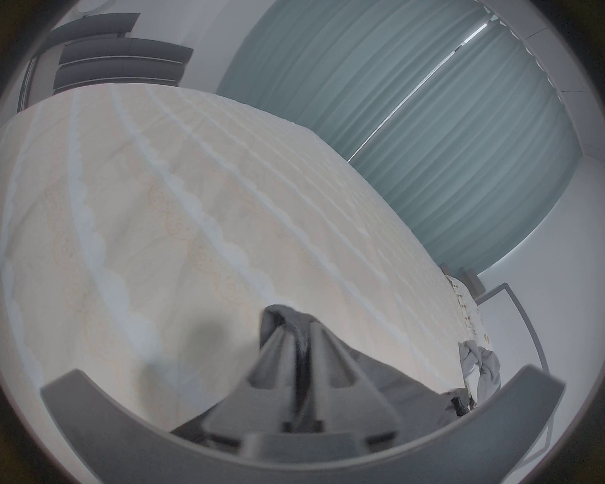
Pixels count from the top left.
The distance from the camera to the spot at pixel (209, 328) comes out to eight centimetres.
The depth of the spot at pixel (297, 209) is twenty-one centimetres.
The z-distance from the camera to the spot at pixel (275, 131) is forty-one centimetres.
